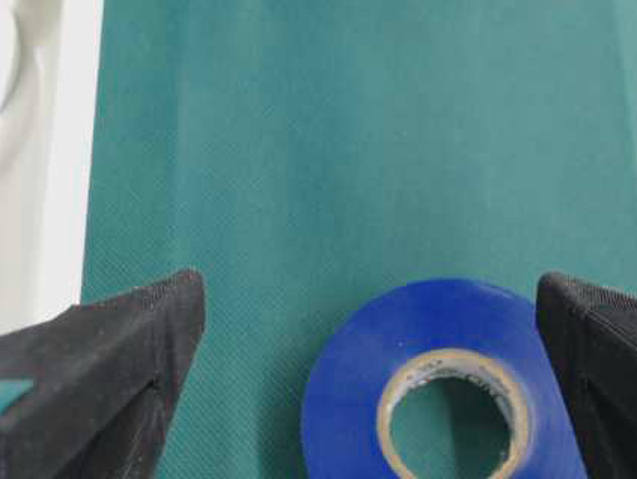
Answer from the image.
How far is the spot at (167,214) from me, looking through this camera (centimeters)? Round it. 28cm
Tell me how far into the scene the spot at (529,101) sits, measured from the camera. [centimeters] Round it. 29cm
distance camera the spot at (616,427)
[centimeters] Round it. 14cm
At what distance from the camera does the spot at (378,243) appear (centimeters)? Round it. 27cm
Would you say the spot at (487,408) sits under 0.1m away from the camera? no
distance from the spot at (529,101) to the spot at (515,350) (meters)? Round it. 0.08m
